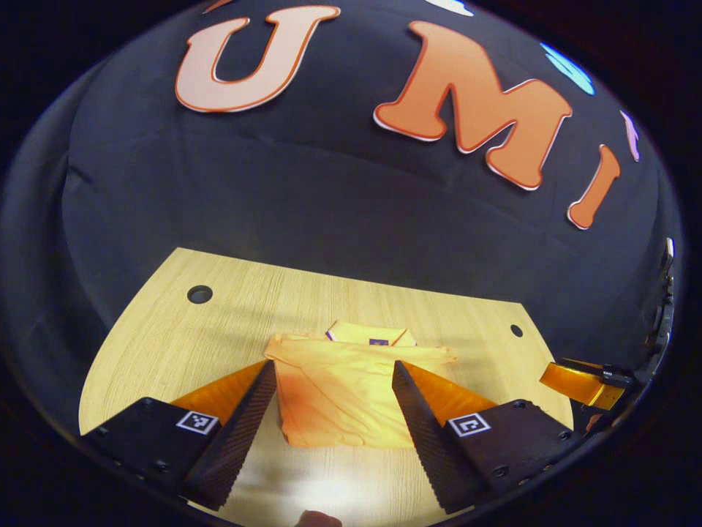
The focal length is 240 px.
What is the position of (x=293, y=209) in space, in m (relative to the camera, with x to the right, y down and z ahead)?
(-0.110, -0.119, 0.433)

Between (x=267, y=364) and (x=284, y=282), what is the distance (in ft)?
1.261

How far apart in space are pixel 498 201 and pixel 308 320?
1.594ft

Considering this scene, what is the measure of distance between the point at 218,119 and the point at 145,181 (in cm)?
24.4

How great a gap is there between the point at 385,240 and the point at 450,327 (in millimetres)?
284

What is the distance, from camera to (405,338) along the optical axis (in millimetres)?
436

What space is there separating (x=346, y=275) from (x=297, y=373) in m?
0.300

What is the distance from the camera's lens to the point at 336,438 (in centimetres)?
24.3

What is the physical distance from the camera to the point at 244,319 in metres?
0.397

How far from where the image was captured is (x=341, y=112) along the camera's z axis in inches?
11.81

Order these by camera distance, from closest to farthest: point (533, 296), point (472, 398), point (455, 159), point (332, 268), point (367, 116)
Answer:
point (472, 398) → point (367, 116) → point (455, 159) → point (332, 268) → point (533, 296)

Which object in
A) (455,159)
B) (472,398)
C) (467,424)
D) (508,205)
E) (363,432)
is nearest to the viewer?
(467,424)

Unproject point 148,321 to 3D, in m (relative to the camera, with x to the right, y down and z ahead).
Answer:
(-0.382, 0.124, 0.305)

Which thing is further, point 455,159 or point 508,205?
point 508,205

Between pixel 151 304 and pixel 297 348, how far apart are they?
0.321m

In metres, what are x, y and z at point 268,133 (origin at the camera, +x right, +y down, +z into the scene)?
(-0.134, -0.249, 0.318)

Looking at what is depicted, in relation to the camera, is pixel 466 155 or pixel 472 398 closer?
pixel 472 398

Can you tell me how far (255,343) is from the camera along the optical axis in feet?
1.183

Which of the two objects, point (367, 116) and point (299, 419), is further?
point (367, 116)

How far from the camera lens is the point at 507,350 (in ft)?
1.523

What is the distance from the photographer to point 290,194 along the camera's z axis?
0.408 m

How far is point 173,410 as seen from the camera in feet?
0.192

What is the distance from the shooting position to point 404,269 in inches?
21.80
